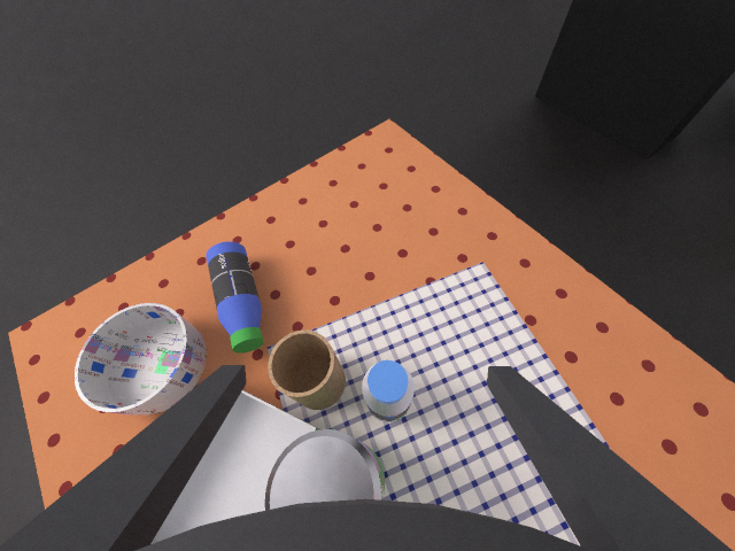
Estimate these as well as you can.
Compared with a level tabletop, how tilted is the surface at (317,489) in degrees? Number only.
0
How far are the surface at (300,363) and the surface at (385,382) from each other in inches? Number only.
5
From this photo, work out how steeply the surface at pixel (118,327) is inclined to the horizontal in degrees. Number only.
88
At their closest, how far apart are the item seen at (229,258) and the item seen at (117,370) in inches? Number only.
1
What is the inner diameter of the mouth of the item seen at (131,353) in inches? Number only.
4
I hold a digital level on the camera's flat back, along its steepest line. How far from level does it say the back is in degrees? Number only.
29
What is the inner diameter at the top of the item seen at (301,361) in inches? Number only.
2
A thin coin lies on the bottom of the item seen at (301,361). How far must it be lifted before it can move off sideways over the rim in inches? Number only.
3
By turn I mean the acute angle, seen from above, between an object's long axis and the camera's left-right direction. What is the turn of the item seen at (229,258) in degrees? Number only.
68
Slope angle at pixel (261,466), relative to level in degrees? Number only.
0
